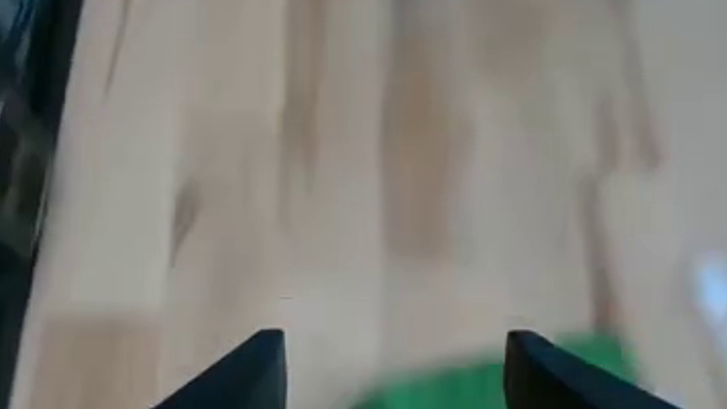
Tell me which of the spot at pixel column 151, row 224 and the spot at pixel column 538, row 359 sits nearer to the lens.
the spot at pixel column 538, row 359
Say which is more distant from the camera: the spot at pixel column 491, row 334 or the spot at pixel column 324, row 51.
the spot at pixel column 324, row 51
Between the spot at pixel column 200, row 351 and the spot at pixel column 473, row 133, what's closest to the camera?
the spot at pixel column 200, row 351
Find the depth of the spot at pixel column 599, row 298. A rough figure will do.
28 centimeters
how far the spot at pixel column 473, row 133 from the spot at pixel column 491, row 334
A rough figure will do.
9 centimeters
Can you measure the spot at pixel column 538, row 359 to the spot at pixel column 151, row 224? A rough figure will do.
21 centimeters
